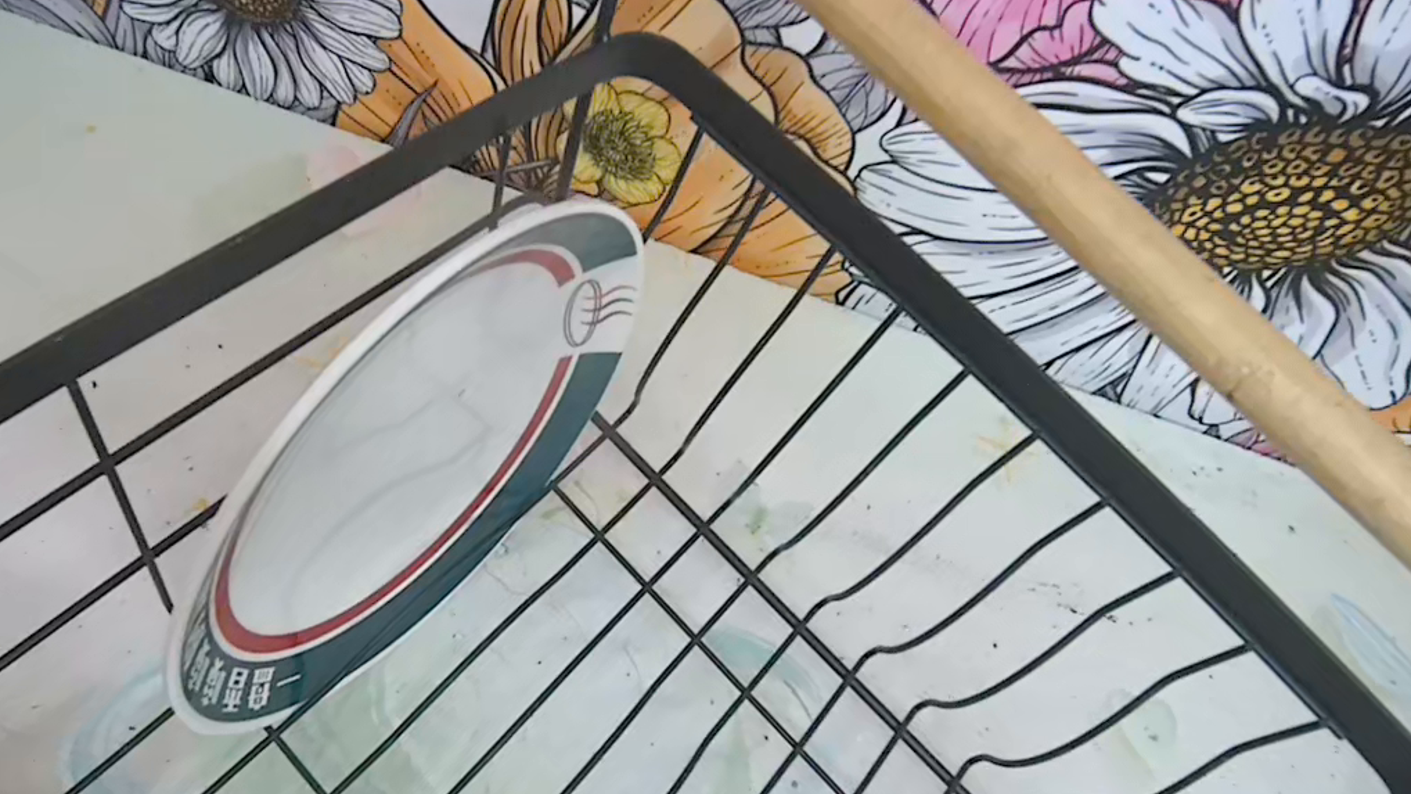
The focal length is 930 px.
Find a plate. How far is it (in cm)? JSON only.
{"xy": [510, 308], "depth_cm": 25.4}
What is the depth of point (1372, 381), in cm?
48.0
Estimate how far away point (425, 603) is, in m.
0.341
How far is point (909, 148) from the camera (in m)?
0.409
